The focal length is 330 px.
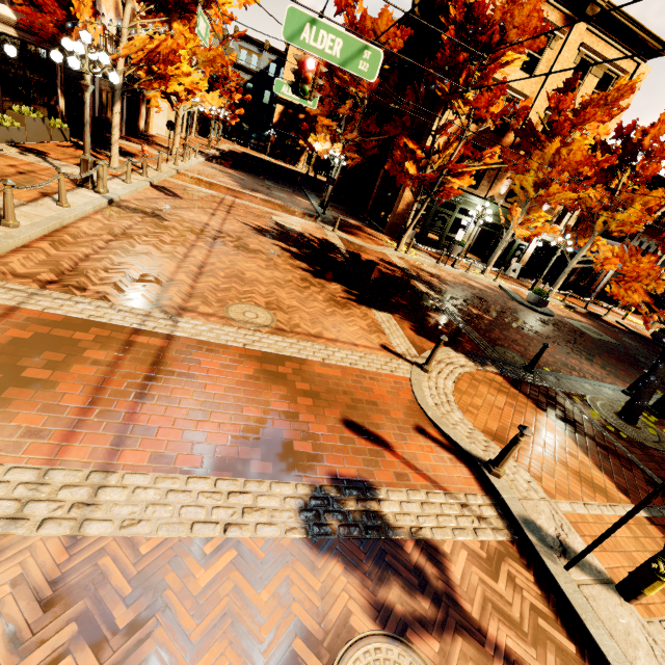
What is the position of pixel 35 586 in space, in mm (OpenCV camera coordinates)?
(-2088, 1788, 2340)

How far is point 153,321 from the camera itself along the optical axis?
543 cm

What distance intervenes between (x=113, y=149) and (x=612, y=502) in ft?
57.6

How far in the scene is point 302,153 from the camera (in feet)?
172

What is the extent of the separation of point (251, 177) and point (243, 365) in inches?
934

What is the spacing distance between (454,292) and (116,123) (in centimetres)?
1468

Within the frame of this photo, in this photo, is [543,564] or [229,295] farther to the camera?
[229,295]

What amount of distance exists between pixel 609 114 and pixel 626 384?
14.1 meters

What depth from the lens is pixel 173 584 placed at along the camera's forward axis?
8.53 ft

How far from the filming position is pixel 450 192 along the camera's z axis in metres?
15.2

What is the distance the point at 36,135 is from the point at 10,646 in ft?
53.2

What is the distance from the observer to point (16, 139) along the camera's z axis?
36.7ft

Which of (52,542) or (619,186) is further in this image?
(619,186)

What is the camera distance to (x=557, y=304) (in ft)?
67.4

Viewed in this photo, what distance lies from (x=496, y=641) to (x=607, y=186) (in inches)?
991

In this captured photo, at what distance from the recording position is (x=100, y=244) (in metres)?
7.20

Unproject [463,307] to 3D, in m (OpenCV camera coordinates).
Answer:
(5.04, -0.98, 12.75)

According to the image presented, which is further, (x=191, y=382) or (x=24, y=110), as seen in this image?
(x=24, y=110)

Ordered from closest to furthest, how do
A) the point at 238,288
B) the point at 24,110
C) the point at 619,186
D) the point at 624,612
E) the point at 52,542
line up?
the point at 52,542
the point at 624,612
the point at 238,288
the point at 24,110
the point at 619,186

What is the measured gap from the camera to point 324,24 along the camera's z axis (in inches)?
216

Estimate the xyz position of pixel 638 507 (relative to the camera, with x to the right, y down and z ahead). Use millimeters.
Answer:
(2978, 1704, 3236)

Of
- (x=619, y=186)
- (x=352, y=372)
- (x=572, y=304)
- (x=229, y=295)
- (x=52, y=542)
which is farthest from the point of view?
(x=572, y=304)

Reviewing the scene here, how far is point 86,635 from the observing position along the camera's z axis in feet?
7.29
